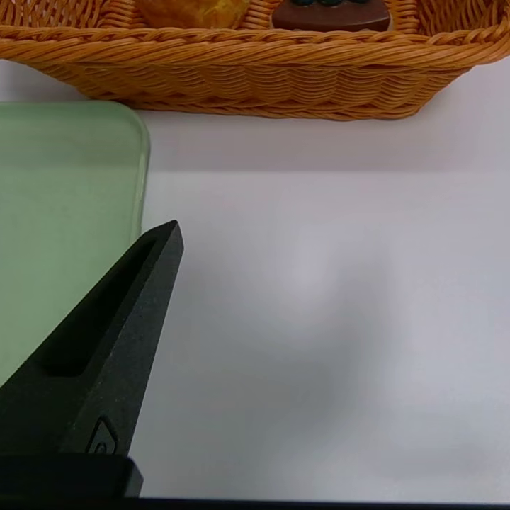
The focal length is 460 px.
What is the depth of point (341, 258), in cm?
26.8
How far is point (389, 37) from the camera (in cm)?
21.7
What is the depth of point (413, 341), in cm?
24.8
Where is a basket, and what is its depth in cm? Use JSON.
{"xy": [251, 69], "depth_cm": 23.9}
